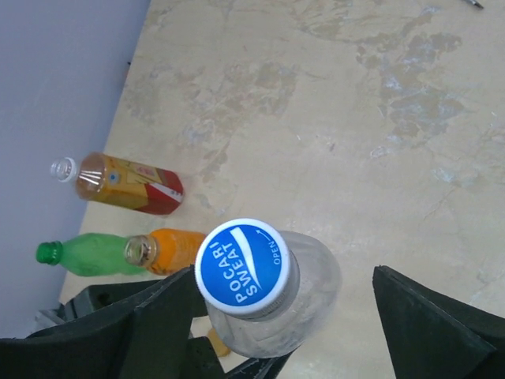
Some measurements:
Sweeping the green bottle @ (92, 254) away from the uncapped orange bottle @ (175, 249) means moving it which way in the image, left or right? Answer: left
From the camera's view, the blue cap @ (242, 266) is on which side of the uncapped amber bottle @ (128, 183): left or right? Answer: right
Would swinging the camera right bring the uncapped amber bottle @ (128, 183) closer to the middle of the image? Answer: no
Sweeping right in the camera image, does the gripper travel away from or toward the uncapped orange bottle @ (175, 249)? Answer: away from
To stop the blue cap @ (242, 266) from being pushed sideways into the green bottle @ (92, 254), which side of the blue cap @ (242, 266) should a stopper go on, right or left, as the camera sees it? Answer: left
